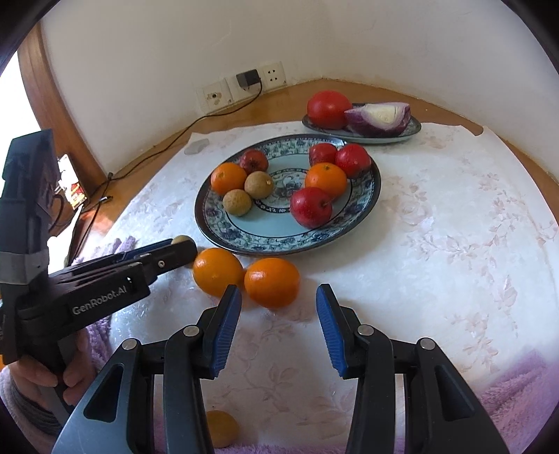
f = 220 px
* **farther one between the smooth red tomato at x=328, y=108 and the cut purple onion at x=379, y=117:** smooth red tomato
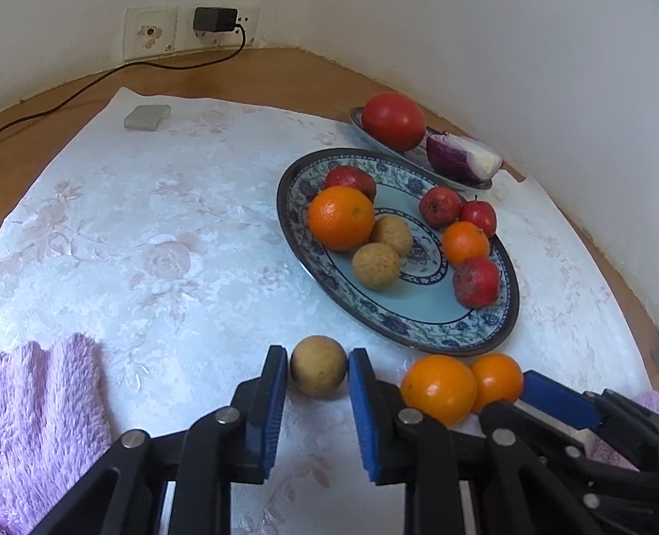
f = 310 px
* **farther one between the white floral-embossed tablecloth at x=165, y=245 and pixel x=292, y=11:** pixel x=292, y=11
